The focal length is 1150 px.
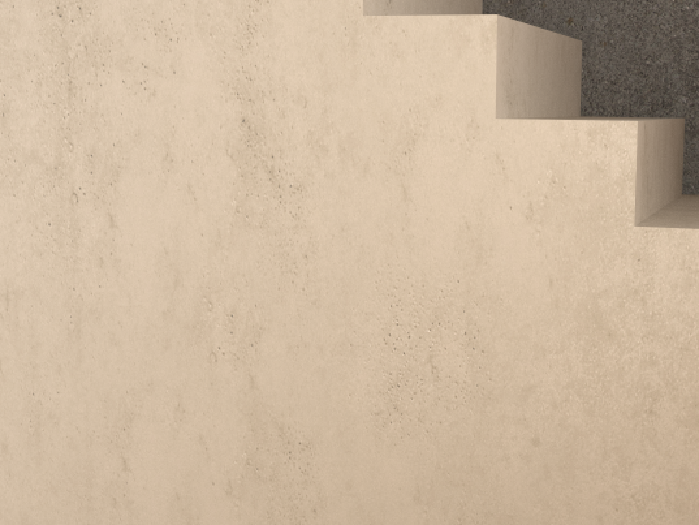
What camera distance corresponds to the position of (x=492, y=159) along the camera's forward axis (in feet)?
6.64

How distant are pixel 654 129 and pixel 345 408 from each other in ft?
2.58

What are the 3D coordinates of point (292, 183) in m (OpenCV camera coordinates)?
(-0.11, -0.15, 2.18)

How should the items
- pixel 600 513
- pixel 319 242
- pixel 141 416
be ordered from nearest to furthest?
pixel 600 513 < pixel 319 242 < pixel 141 416

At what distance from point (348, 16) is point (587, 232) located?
0.58 meters

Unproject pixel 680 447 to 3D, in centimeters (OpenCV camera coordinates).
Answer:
(57, 32, 196)

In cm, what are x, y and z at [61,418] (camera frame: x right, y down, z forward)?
(-58, 32, 244)

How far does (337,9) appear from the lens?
2099 mm

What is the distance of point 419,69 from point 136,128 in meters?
0.59

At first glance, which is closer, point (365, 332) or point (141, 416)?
point (365, 332)

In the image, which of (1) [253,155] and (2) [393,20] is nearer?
(2) [393,20]

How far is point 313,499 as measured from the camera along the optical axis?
2.24m

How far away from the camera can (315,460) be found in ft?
7.32

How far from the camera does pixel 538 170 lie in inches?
78.6

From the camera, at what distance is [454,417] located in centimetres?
211

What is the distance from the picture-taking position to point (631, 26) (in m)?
2.68

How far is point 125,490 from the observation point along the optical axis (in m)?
2.40

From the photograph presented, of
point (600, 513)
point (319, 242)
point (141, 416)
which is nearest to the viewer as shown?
point (600, 513)

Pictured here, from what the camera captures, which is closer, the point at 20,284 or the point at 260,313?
the point at 260,313

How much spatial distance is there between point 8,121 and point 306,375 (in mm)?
799

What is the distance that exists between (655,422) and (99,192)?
3.81 ft

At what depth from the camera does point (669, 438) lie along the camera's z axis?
6.46 feet

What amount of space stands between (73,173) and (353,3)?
68cm
